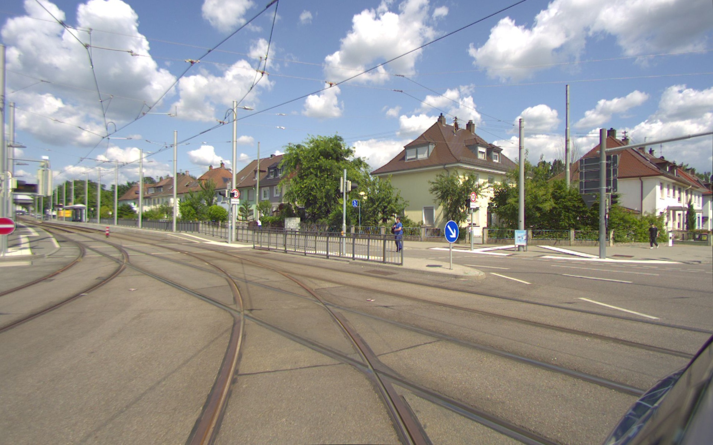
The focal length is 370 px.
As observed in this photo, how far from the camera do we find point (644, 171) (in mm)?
35124

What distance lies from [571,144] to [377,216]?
722 inches

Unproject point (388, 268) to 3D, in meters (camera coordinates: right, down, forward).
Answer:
(1.12, 1.44, 11.01)

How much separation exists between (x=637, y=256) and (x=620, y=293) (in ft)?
47.2

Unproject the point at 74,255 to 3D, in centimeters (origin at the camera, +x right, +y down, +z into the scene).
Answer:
(-1084, 141, 1441)

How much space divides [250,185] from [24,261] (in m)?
41.4

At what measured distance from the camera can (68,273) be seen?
9.79 meters

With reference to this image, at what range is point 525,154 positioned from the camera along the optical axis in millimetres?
25981

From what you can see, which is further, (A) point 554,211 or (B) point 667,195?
(B) point 667,195

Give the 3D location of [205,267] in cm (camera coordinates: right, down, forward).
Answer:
(-441, 143, 1111)

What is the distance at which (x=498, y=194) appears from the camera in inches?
1094

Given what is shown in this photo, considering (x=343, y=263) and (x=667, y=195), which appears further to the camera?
(x=667, y=195)

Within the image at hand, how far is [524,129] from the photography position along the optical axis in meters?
22.3

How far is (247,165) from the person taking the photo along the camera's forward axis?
62.2 meters

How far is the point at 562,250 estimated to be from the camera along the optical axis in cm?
2192

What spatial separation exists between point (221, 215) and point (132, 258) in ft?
129

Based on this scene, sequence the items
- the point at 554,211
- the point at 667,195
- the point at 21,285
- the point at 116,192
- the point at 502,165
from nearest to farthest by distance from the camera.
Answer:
the point at 21,285 < the point at 554,211 < the point at 502,165 < the point at 667,195 < the point at 116,192

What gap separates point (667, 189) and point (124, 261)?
46173 millimetres

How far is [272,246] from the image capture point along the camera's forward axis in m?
18.8

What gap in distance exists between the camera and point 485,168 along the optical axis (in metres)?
31.9

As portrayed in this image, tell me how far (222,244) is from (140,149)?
27.4 meters

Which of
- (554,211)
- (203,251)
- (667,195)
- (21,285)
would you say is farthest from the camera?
(667,195)

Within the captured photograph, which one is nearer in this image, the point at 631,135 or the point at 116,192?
the point at 631,135
